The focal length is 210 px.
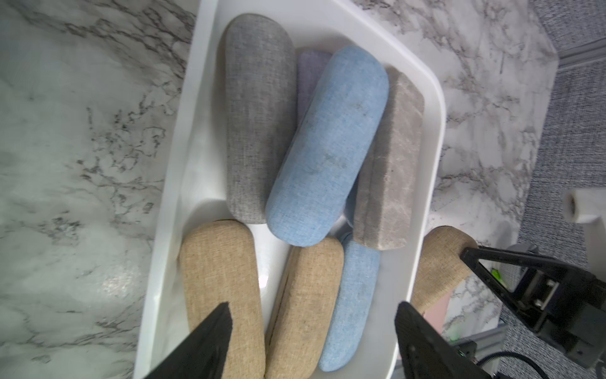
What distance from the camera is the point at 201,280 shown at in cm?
16.4

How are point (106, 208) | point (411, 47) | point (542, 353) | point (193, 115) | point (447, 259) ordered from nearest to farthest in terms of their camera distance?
point (193, 115) < point (106, 208) < point (447, 259) < point (411, 47) < point (542, 353)

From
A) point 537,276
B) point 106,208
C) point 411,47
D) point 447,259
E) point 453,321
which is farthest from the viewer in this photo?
point 453,321

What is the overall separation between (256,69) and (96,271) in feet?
0.632

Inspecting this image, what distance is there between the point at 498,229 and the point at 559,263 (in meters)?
0.395

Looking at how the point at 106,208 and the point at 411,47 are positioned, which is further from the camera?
the point at 411,47

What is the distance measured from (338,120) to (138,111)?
0.508ft

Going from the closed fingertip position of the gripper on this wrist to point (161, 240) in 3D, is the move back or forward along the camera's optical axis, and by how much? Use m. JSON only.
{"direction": "forward", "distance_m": 0.026}

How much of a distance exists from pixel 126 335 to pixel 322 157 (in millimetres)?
217

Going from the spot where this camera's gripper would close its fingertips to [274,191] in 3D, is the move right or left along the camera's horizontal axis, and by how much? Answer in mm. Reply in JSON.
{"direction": "left", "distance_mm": 25}

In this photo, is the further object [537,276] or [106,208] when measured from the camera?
[537,276]

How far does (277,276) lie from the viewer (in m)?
0.234

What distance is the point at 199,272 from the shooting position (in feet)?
0.537

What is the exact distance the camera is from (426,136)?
0.772 feet

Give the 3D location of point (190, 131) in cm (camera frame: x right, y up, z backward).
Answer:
(-6.7, 3.2, -12.0)

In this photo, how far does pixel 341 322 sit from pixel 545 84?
72.9 cm

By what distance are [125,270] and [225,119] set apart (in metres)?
0.143

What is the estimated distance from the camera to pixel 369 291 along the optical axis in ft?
0.830

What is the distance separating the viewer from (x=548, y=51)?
0.503 metres

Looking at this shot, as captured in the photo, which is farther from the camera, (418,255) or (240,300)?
(418,255)

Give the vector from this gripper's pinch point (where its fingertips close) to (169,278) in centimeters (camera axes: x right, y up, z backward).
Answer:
(-8.9, -0.1, -3.9)

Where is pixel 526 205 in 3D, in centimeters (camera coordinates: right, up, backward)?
(60.6, -3.4, -58.5)

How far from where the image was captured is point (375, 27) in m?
0.172

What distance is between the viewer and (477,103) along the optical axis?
387mm

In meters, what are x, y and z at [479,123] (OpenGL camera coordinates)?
(0.323, 0.123, -0.399)

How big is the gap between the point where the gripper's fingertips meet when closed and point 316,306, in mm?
133

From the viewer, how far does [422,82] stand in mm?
215
